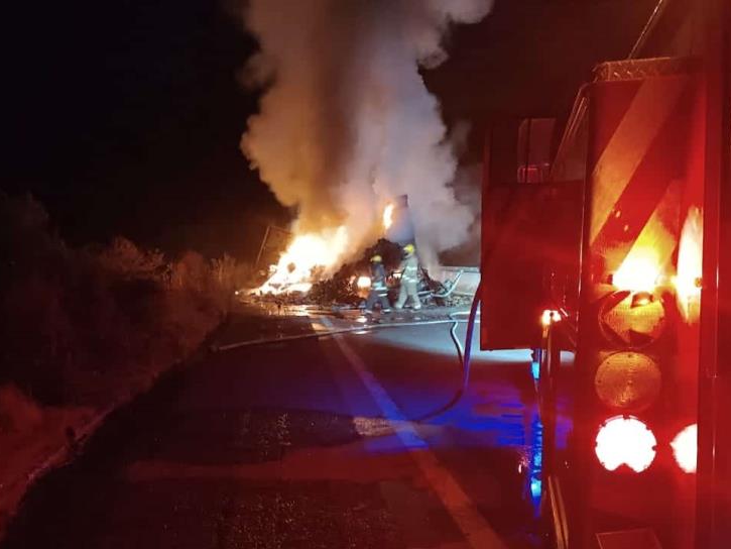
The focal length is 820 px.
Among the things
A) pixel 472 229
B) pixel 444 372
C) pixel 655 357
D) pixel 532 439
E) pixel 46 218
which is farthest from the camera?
pixel 472 229

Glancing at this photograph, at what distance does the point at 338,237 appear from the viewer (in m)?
38.5

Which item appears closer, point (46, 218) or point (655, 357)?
point (655, 357)

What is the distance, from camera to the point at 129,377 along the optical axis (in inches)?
439

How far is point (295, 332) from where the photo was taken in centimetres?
1927

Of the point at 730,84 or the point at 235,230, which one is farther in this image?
the point at 235,230

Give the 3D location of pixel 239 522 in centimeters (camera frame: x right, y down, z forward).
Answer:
(-82, 161, 527)

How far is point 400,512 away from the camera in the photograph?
5.57 m

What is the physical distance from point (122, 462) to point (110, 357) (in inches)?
210

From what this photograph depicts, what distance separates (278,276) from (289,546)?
112ft

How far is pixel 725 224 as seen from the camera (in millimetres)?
2052

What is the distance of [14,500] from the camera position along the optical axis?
5724 mm

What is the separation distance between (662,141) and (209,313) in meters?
20.2

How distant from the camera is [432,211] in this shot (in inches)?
1513

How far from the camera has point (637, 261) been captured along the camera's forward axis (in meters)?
2.54

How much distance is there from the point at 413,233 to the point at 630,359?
106ft

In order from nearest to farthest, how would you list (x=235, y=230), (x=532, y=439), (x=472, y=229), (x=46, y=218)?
1. (x=532, y=439)
2. (x=46, y=218)
3. (x=472, y=229)
4. (x=235, y=230)

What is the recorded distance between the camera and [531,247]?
4.88 metres

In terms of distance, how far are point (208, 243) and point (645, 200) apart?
174ft

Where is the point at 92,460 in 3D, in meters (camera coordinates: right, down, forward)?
(-2.36, 1.60, 6.91)

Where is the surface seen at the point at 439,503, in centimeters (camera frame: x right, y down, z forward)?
(52, 161, 578)

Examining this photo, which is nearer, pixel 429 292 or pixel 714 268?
pixel 714 268

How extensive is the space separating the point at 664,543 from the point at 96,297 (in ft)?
37.1
